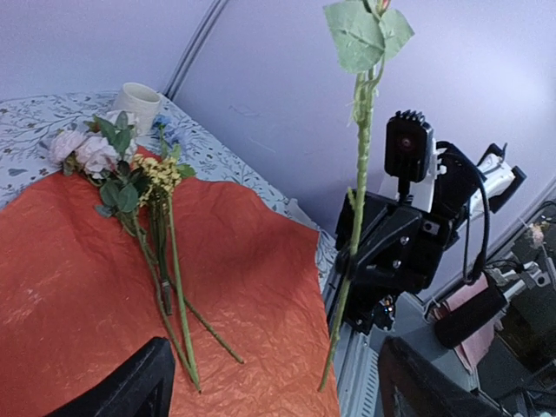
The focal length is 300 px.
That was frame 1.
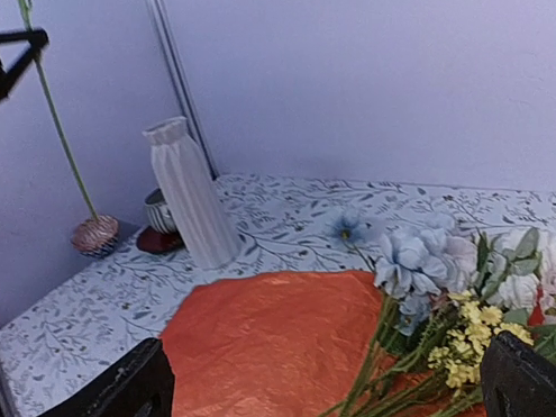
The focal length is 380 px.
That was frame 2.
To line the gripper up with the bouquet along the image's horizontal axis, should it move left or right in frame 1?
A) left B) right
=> A)
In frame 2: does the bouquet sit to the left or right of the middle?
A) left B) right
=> B)
